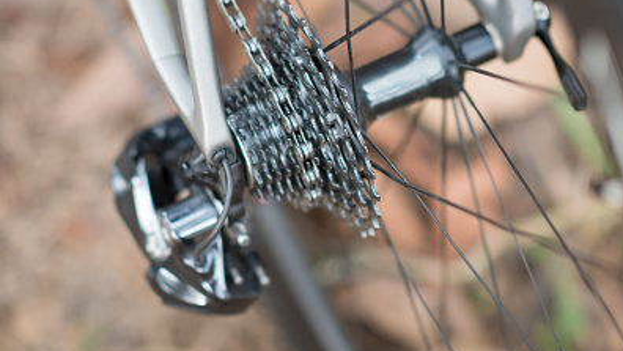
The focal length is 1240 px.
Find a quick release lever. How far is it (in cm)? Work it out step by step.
Location: (559, 60)
Endpoints: (535, 2), (582, 109)
Apparent span = sqrt((582 - 535)**2 + (109 - 2)**2) = 117 px
Physical span ~ 5.6 cm
Depth = focal length * physical span / apparent span = 1240 * 5.6 / 117 = 59.4 cm
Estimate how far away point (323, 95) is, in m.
0.55
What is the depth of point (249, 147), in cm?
58.0
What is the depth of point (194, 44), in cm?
56.6
